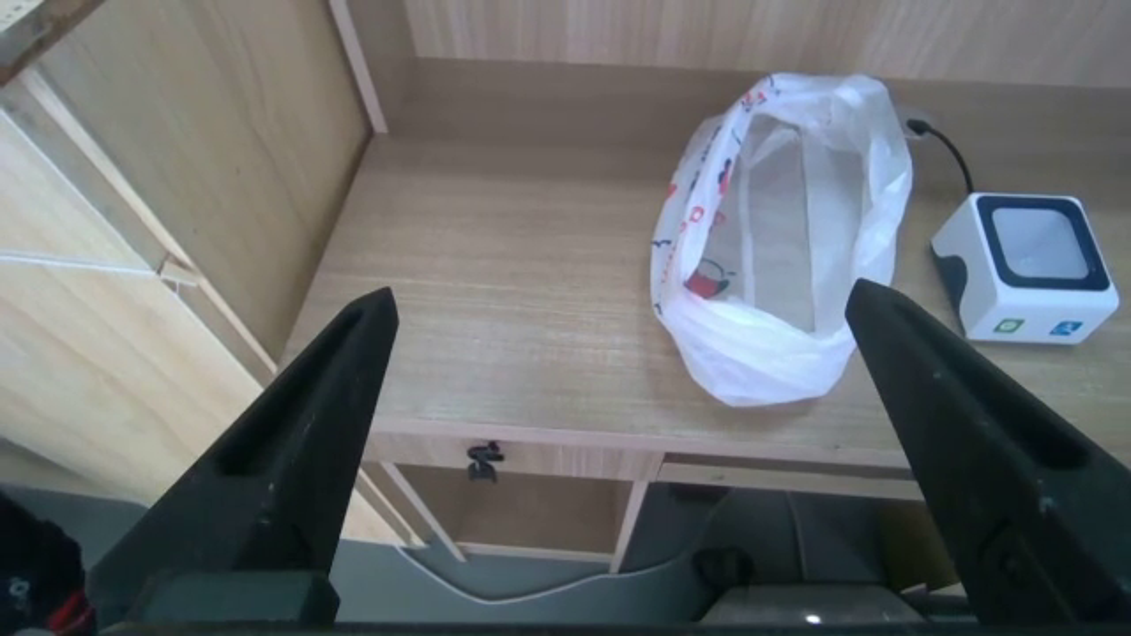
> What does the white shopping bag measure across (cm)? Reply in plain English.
I'd put it at 18.4cm.
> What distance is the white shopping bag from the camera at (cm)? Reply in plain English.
Approximately 53.2cm.
